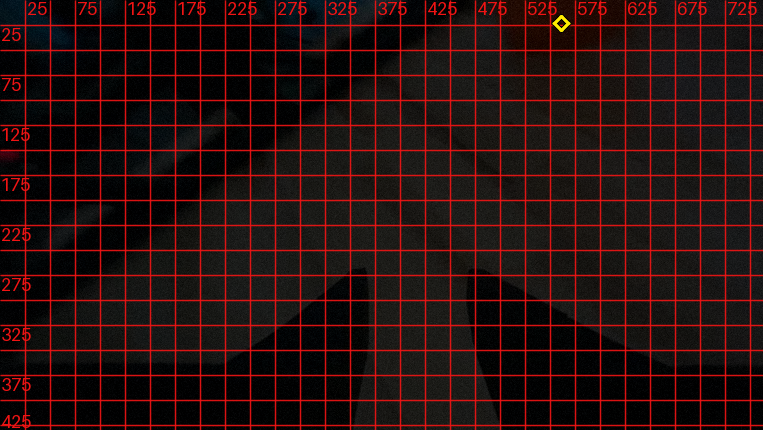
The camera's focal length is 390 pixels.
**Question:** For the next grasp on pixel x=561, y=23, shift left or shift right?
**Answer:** right

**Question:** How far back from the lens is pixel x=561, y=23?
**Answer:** 303 millimeters

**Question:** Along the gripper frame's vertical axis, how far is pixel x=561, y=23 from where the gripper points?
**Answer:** up 93 millimeters

